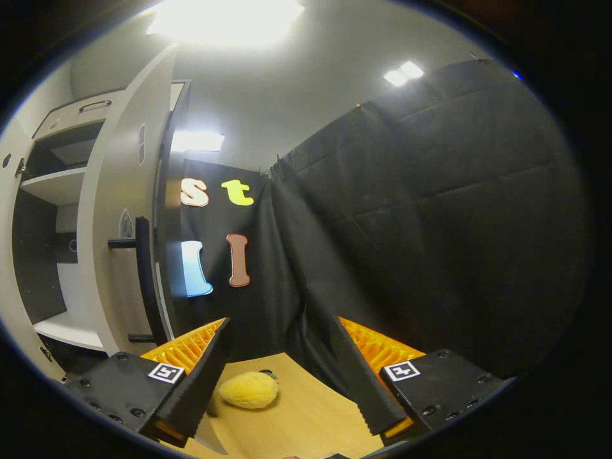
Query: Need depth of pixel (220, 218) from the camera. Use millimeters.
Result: Approximately 1018 millimeters.
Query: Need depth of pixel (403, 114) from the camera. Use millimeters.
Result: Approximately 648 millimeters.
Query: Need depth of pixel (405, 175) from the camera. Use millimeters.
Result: Approximately 693 millimeters.
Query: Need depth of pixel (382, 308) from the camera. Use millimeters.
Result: Approximately 771 millimeters.
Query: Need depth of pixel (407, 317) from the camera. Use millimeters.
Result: Approximately 677 millimeters.
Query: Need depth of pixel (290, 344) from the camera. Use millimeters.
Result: Approximately 1015 millimeters.
